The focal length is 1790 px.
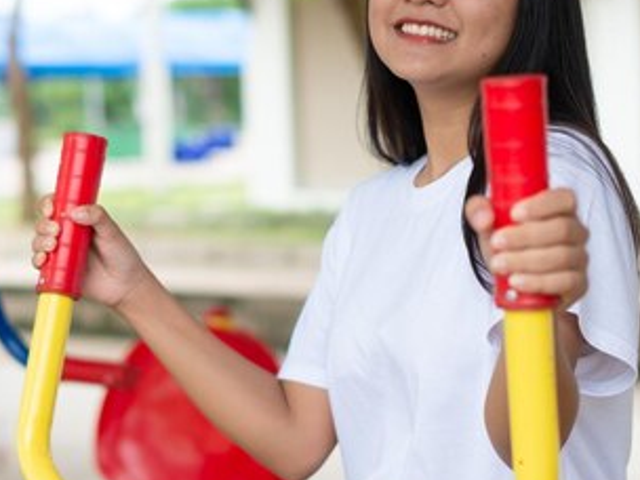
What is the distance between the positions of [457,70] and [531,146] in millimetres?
418

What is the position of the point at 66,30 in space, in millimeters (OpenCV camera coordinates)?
(-2719, -2244, 19166)

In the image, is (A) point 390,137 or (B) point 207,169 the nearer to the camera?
(A) point 390,137

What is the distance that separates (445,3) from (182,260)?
10368 millimetres

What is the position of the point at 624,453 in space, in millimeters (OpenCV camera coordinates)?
(241, 169, 1413)

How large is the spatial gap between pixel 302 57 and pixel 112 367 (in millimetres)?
10958

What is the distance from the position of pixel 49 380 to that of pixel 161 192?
51.4ft

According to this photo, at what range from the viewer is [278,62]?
1316cm

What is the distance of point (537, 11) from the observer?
4.56 ft

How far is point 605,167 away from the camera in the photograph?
1.32m

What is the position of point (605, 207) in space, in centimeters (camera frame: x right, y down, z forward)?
(20, -2, 128)

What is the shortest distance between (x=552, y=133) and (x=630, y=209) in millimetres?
81

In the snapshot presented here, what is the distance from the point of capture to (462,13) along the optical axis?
4.51 ft

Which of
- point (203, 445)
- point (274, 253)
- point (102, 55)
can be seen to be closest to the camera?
point (203, 445)

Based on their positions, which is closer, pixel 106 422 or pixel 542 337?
pixel 542 337

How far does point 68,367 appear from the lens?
2.32 metres

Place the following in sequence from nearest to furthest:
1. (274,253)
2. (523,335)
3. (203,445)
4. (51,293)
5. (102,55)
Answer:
(523,335), (51,293), (203,445), (274,253), (102,55)

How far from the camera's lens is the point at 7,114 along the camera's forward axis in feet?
113

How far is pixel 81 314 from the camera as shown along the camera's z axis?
377 inches

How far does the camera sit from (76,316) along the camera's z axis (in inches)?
381

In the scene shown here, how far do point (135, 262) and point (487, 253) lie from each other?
0.47 m

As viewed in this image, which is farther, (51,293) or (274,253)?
(274,253)

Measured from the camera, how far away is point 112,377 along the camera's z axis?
2409mm
